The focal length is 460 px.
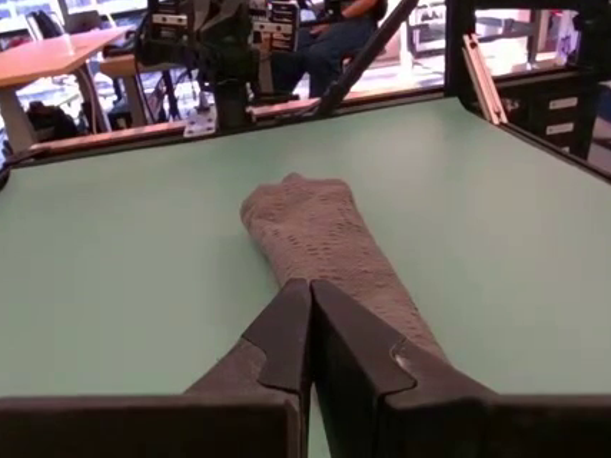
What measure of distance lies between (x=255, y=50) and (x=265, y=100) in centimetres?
23.2

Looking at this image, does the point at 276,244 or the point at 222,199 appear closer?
the point at 276,244

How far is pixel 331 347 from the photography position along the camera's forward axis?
8.3cm

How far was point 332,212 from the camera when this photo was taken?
41.2 centimetres

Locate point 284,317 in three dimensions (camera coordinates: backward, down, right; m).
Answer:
(-0.085, 0.016, -0.004)

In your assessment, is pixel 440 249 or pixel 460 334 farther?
pixel 440 249

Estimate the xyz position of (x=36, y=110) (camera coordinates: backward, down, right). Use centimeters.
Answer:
(-229.1, -61.9, -141.0)

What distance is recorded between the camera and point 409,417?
2.07 inches

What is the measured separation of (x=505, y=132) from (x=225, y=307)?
482 millimetres

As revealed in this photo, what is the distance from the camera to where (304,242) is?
36.8 cm

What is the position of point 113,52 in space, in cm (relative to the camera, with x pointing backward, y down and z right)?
(-211.3, -84.2, -91.4)

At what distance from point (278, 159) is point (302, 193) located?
0.215 metres

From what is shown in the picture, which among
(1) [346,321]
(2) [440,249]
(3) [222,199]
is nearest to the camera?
(1) [346,321]

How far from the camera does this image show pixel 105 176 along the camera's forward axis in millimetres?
657

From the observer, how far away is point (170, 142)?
75.5 centimetres

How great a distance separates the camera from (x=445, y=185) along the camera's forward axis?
52.9 cm

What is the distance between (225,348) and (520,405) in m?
0.313

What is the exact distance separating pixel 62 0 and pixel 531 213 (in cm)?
436.4

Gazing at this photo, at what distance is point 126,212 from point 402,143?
0.381 metres

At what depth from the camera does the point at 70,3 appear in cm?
370.3

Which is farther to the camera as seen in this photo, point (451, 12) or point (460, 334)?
point (451, 12)

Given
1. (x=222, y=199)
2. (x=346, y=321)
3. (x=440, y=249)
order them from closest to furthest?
(x=346, y=321), (x=440, y=249), (x=222, y=199)

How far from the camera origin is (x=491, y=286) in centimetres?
37.0
